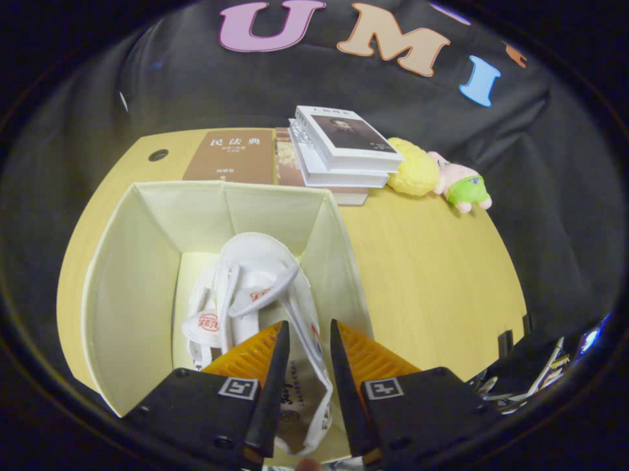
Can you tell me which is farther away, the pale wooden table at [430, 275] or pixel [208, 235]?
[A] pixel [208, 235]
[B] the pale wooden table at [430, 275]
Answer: [B] the pale wooden table at [430, 275]
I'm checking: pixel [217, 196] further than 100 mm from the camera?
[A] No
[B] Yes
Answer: [B] Yes
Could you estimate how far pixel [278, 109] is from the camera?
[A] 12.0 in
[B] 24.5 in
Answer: [B] 24.5 in
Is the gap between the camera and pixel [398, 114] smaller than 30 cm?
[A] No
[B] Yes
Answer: [A] No
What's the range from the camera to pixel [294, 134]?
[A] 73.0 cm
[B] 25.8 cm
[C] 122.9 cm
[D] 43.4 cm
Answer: [D] 43.4 cm
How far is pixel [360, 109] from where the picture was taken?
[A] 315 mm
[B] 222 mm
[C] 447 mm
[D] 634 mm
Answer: [D] 634 mm
